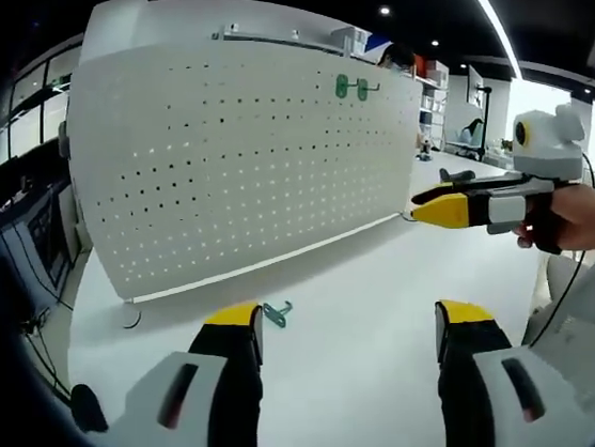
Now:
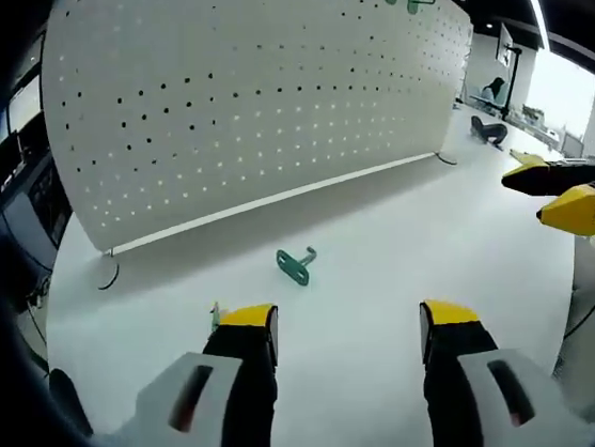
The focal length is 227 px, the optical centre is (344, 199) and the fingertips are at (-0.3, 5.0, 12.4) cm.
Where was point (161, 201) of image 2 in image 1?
[173, 265]
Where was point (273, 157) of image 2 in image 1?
[256, 221]
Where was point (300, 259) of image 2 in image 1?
[279, 309]
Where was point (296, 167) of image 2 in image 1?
[275, 228]
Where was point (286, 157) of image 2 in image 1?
[266, 222]
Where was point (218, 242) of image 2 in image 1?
[215, 297]
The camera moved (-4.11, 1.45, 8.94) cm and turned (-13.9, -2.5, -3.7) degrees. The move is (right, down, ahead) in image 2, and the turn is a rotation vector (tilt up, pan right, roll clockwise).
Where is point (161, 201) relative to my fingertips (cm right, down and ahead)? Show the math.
In image 1: (173, 265)
Lens distortion: too large to triangulate
Depth ≈ 20.2 cm
Right of the camera ≈ -21.6 cm
Down from the camera ≈ 0.2 cm
From the fingertips = (right, down, depth) - fingertips = (-21.6, 0.2, 20.2) - (-0.3, 5.0, 12.4) = (-21.3, -4.8, 7.8) cm
Would the fingertips close on that exact spot? no
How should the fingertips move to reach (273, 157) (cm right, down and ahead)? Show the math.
In image 1: (256, 221)
Lens distortion: too large to triangulate
Depth ≈ 27.5 cm
Right of the camera ≈ -9.0 cm
Down from the camera ≈ -5.4 cm
From the fingertips = (right, down, depth) - fingertips = (-9.0, -5.4, 27.5) - (-0.3, 5.0, 12.4) = (-8.7, -10.4, 15.1) cm
Would the fingertips close on that exact spot? no
